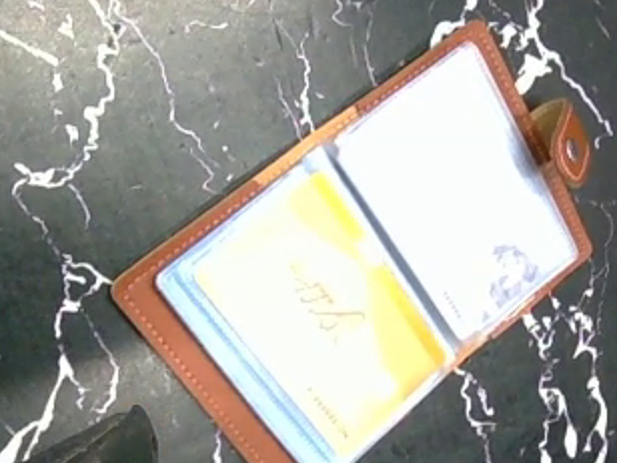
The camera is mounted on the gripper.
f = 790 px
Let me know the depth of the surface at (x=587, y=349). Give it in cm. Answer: about 32.3cm
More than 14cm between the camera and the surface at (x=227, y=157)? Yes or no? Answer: yes
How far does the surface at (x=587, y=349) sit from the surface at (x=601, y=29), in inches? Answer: about 5.1in
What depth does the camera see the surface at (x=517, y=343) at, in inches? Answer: about 12.2in
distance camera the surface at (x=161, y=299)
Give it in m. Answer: about 0.252m
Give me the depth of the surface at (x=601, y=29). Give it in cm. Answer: about 31.1cm
